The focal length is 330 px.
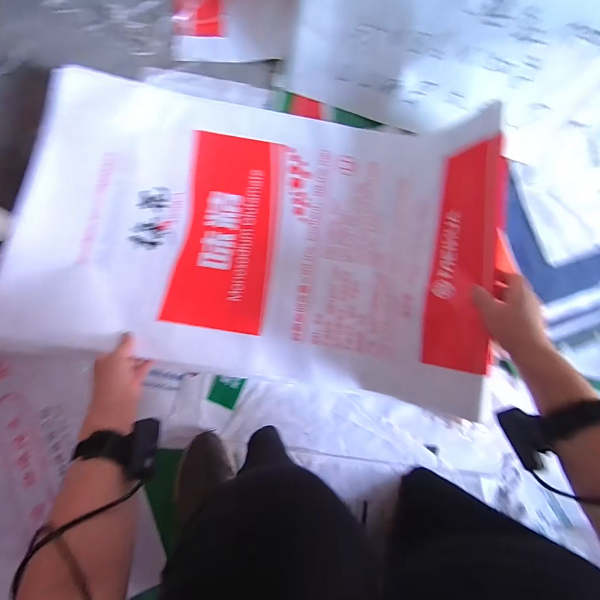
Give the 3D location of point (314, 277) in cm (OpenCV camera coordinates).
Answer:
(2.6, -4.5, 64.2)

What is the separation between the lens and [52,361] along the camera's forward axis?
0.58 metres

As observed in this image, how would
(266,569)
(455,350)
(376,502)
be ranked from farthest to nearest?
1. (376,502)
2. (455,350)
3. (266,569)

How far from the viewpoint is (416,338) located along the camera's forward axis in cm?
57.4

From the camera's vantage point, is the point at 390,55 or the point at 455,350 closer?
the point at 455,350

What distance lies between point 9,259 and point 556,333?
3.446 ft

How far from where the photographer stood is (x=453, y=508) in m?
0.43

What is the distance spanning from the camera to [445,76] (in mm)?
618

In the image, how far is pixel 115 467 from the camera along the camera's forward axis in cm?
40.1

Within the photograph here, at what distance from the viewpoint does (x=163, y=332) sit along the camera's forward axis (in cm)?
59.5

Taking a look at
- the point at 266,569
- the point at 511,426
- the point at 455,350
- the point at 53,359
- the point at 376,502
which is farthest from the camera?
the point at 376,502

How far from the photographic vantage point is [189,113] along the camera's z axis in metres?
0.64

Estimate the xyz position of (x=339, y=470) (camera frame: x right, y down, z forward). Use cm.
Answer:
(7.3, 32.7, 65.4)

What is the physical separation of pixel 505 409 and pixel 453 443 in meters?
0.30

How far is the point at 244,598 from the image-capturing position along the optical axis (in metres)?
0.29

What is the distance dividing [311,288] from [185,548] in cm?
43.5

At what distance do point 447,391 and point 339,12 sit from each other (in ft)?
2.29

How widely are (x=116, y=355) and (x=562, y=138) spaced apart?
3.110ft

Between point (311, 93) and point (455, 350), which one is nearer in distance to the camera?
point (455, 350)

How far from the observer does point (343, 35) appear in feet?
2.01

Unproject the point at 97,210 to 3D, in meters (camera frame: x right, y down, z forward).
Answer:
(-0.371, -0.165, 0.583)

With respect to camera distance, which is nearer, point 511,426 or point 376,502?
point 511,426

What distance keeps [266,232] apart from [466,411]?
1.473ft
